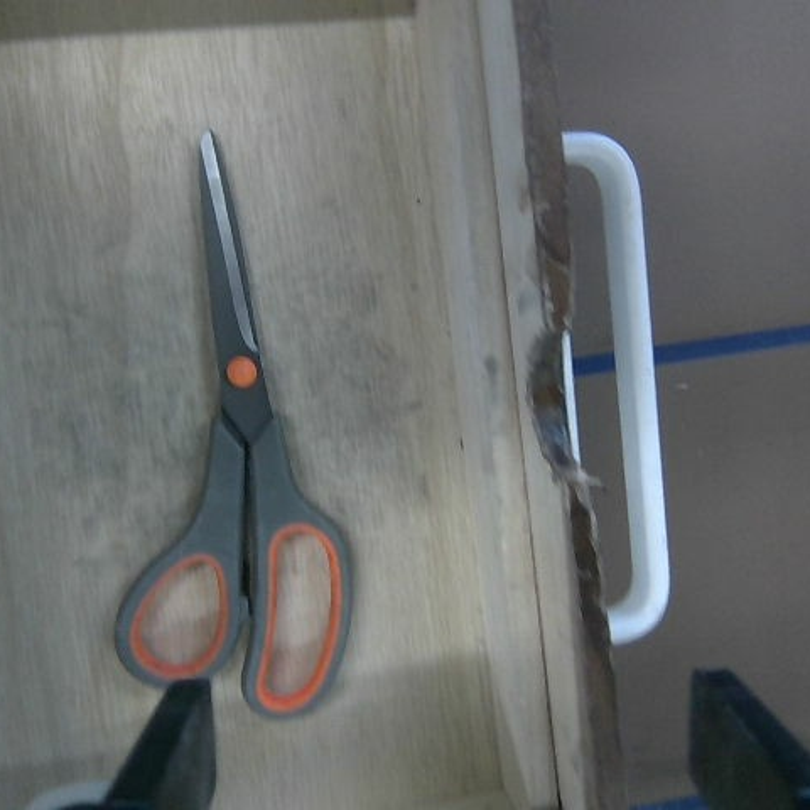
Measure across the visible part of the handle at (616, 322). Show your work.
Actual size ≈ 16.1 cm
Edge pixels: (598, 134), (646, 633)
Size in the image = √((646 - 598)² + (633 - 134)²) = 501 px
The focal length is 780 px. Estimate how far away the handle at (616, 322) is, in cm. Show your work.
Distance from the camera = focal length × actual size / size in the image = 780 × 16.1 / 501 = 25.1 cm
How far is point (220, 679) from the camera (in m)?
0.28
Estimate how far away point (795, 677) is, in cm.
41.5
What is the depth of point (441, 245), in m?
0.28
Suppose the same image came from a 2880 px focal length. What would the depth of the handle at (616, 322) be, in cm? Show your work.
Distance from the camera = focal length × actual size / size in the image = 2880 × 16.1 / 501 = 92.6 cm
